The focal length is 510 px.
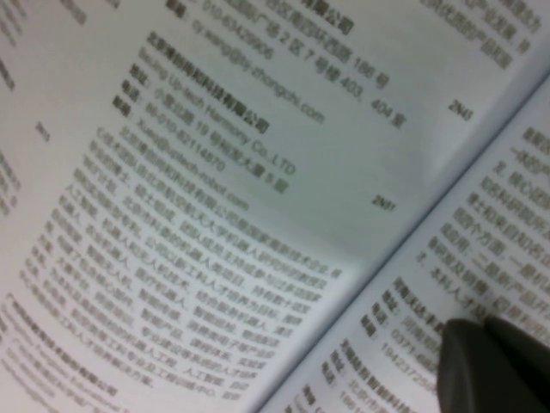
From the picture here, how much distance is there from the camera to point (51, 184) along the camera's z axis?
0.135 m

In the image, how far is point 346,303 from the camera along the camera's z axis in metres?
0.143

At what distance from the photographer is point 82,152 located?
132 mm

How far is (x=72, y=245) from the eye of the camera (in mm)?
138

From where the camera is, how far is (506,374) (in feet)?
0.288

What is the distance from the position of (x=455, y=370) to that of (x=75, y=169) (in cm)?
10.0

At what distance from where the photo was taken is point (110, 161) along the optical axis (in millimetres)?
131

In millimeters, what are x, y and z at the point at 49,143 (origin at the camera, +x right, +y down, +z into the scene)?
(-57, -20, 135)

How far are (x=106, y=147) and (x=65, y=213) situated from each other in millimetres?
21

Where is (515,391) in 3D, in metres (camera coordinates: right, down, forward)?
(0.040, 0.028, 0.084)

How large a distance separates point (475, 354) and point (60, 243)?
4.11 inches

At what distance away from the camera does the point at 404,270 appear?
0.445 ft

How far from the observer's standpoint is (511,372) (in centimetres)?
8.8

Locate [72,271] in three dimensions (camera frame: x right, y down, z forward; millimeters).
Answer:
(-53, 14, 140)

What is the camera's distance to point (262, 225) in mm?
131
